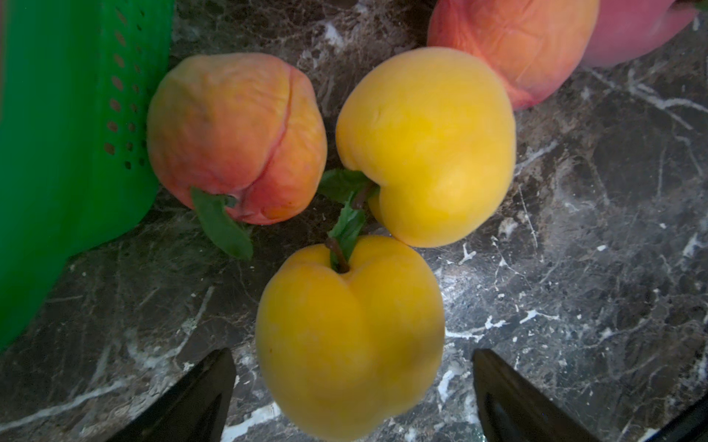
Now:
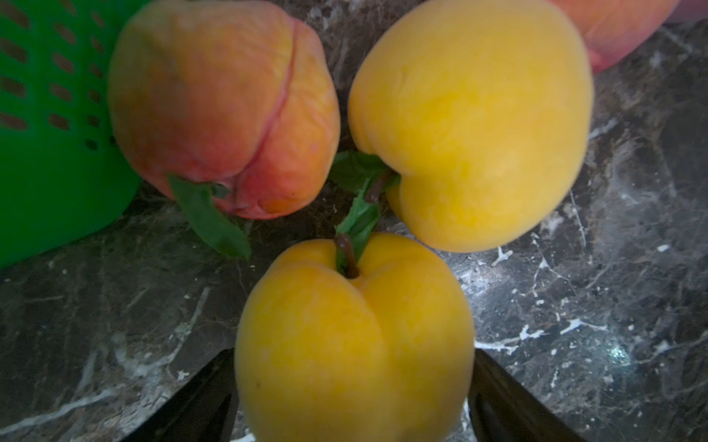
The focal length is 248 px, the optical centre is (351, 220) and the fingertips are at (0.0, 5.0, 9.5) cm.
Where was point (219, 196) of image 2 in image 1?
[229, 205]
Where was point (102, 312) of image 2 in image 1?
[117, 309]
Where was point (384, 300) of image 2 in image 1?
[368, 289]
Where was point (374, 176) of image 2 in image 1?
[358, 189]
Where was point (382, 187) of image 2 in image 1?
[365, 196]
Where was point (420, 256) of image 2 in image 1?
[398, 252]
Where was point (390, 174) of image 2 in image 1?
[371, 186]
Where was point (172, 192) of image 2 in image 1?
[192, 203]
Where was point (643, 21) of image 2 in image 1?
[555, 71]
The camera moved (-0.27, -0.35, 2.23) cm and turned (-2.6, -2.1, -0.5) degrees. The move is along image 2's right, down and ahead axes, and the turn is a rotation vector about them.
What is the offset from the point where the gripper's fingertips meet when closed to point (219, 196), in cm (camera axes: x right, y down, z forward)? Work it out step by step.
In image 1: (229, 205)
Lens distortion: small
With the camera's turn undone = (229, 205) rotated by (2.6, 2.1, 0.5) degrees = (240, 193)
Disparity in x = 240 - 219 = 21 px
Pixels from centre = 240 - 351 = -111 px
Depth = (focal length * move right - pixels from centre * move ahead) / disparity = (248 * (-0.27) - (-111) * 2.23) / 21 = (-66.96 - (-247.53)) / 21 = 180.57 / 21 = 8.6 cm
Right of the camera = (x - centre x) * depth / focal length = (219 - 351) * 8.6 / 248 = -4.6 cm
Down from the camera = (y - centre y) * depth / focal length = (196 - 220) * 8.6 / 248 = -0.8 cm
From the fingertips = (right, down, depth) - fingertips = (-4.6, -0.8, 8.6) - (0.0, 5.0, 9.5) = (-4.6, -5.8, -0.9) cm
Would closing now pinch that exact spot? no
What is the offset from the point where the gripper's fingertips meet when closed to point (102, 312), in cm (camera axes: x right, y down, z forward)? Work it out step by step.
In image 1: (117, 309)
Lens distortion: small
With the camera's turn undone = (117, 309) rotated by (2.6, 2.1, 0.5) degrees = (136, 292)
Disparity in x = 136 - 102 = 34 px
Pixels from centre = 136 - 351 = -215 px
Depth = (focal length * move right - pixels from centre * move ahead) / disparity = (248 * (-0.27) - (-215) * 2.23) / 34 = (-66.96 - (-479.45)) / 34 = 412.49 / 34 = 12.1 cm
Right of the camera ≈ -12.2 cm
Down from the camera ≈ 4.2 cm
From the fingertips = (right, down, depth) - fingertips = (-12.2, 4.2, 12.1) - (0.0, 5.0, 9.5) = (-12.2, -0.8, 2.6) cm
Would closing now pinch that exact spot? no
